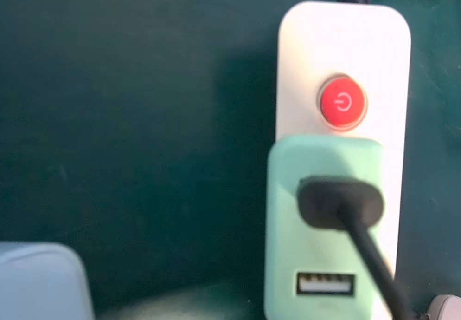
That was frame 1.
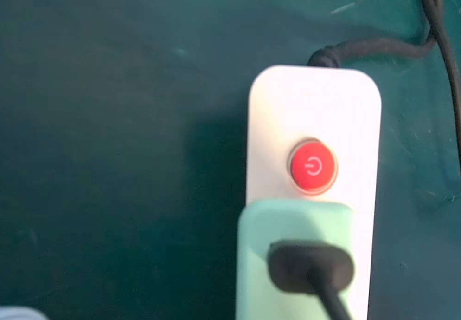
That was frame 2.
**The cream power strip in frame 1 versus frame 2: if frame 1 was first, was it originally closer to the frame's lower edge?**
no

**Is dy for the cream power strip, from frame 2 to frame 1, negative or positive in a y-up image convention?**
positive

